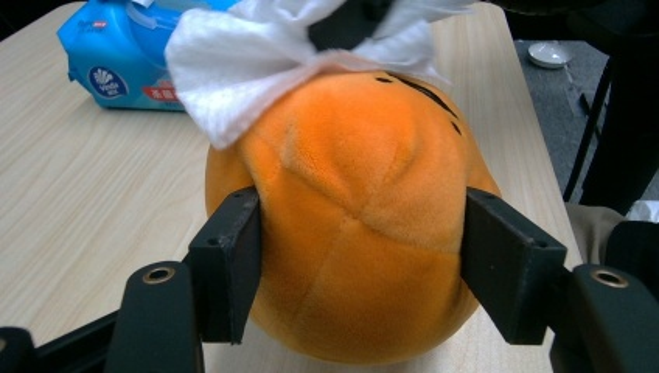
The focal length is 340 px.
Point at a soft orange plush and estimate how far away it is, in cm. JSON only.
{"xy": [358, 157], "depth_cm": 7.8}
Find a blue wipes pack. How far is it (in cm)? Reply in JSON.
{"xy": [115, 34], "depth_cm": 25.6}
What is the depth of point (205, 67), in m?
0.100
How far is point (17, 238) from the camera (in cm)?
21.9
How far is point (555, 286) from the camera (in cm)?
6.7
